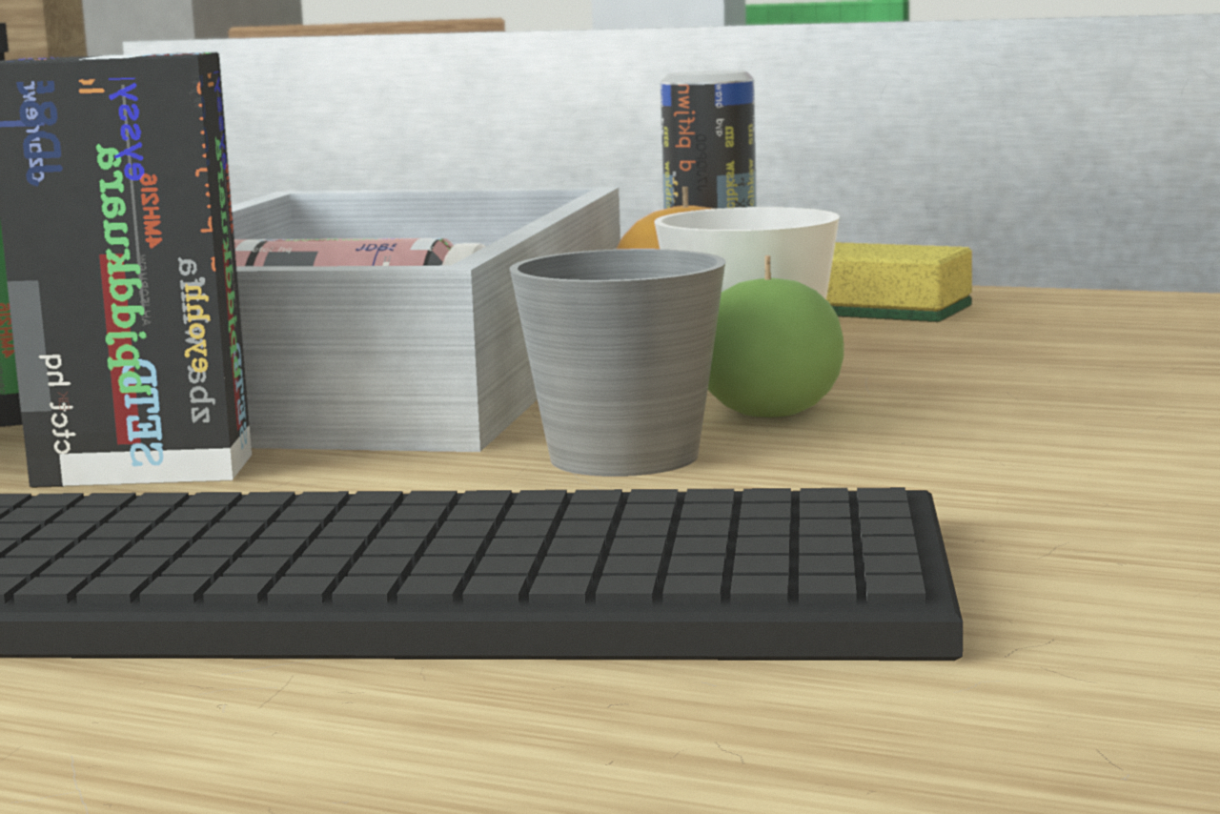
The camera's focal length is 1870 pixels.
Seen from the camera, the cup @ [620, 355] lies at a depth of 69.9 cm.
The distance separating the point at [173, 654] and the keyboard @ [478, 575] is roughly 9.0 cm.
The depth of the sponge @ [900, 281] is 101.4 cm.
The keyboard @ [478, 575] has a depth from the camera of 55.0 cm.
Seen from the camera, the box @ [122, 269] lies at a depth of 71.2 cm.
